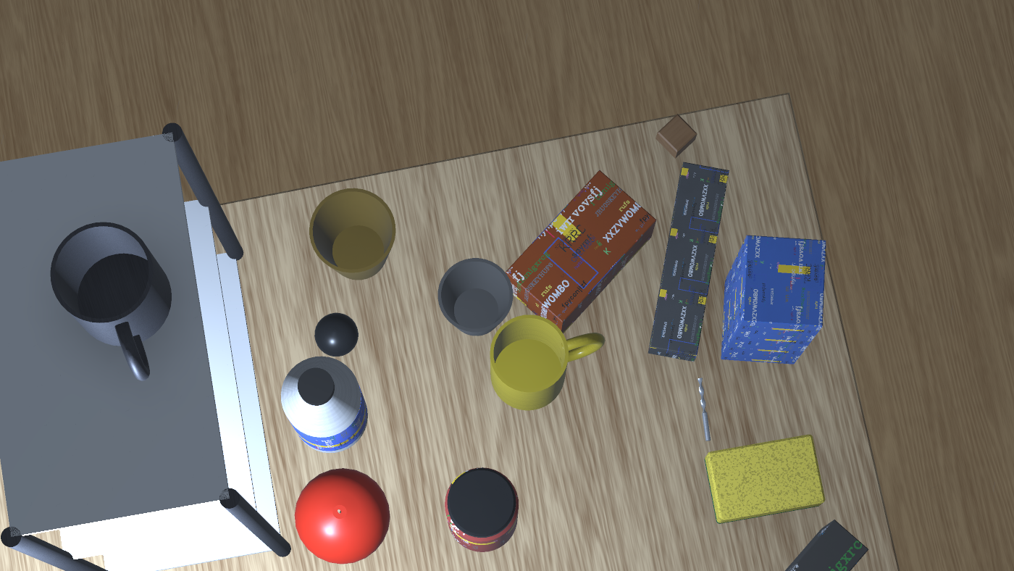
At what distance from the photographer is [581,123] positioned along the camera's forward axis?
3004 millimetres

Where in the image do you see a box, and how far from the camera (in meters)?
[688, 261], 2.198 meters

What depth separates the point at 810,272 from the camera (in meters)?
2.029

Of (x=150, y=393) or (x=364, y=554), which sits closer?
(x=150, y=393)

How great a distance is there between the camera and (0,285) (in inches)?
70.03

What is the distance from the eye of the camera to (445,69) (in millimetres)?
3016

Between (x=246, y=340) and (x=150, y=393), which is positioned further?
(x=246, y=340)

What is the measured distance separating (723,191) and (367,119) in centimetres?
88.3

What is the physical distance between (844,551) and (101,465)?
68.3cm

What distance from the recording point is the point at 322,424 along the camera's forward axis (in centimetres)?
206.3

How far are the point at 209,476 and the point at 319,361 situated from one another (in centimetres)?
33.3

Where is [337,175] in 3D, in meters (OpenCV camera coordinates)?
(-0.208, -0.134, 2.990)

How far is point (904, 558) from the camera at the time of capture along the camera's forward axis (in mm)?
2906

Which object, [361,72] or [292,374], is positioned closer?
[292,374]

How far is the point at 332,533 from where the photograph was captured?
2.114m

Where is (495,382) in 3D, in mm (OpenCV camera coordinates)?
(-11, 86, 2162)

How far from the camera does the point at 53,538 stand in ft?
7.171

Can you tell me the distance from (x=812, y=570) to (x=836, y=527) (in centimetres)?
4.3
